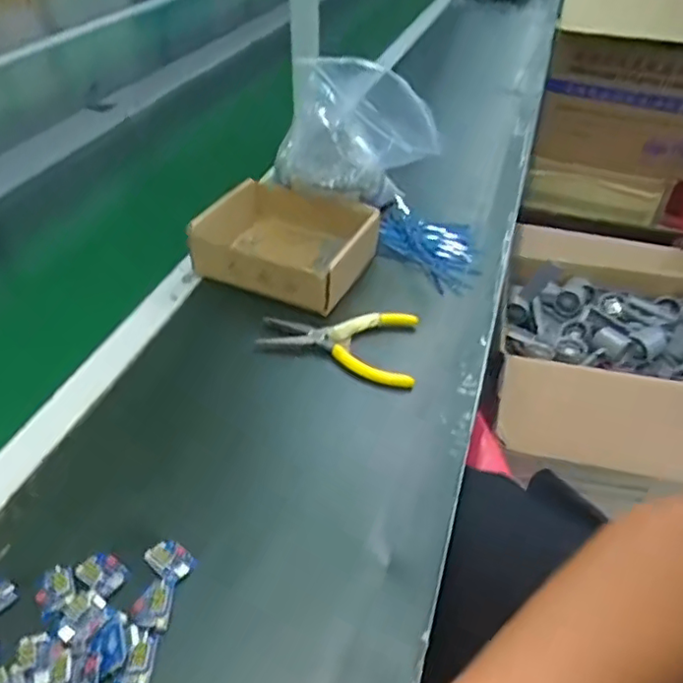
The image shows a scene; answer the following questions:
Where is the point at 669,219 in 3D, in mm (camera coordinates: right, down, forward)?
(1111, -411, 2042)

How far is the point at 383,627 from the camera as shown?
1.264 ft

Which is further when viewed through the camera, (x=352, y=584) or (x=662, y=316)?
(x=662, y=316)

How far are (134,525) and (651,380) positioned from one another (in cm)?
92.5

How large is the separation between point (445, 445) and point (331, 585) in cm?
14.4

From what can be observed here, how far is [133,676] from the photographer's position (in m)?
0.341

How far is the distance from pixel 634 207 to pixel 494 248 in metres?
1.317

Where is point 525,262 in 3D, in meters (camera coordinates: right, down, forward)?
(0.404, -0.175, 1.329)

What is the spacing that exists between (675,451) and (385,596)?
98.3 centimetres

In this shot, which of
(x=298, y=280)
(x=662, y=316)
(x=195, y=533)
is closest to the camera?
(x=195, y=533)

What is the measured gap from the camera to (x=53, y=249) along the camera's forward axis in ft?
4.479

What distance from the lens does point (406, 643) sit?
0.373 m

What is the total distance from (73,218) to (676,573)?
132.3cm

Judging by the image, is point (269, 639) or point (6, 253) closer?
point (269, 639)

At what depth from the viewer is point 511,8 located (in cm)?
205.4

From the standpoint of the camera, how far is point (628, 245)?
1554 millimetres

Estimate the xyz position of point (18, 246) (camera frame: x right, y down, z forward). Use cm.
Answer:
(-71.6, -21.0, 133.5)

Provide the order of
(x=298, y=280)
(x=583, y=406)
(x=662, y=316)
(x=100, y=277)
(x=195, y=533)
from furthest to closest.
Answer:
(x=100, y=277) > (x=662, y=316) > (x=583, y=406) > (x=298, y=280) > (x=195, y=533)

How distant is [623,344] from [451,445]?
0.792 m

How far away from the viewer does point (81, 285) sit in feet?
4.663

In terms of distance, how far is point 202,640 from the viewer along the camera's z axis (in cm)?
40.2

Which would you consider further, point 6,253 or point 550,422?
point 6,253

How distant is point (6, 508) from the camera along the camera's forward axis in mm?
425
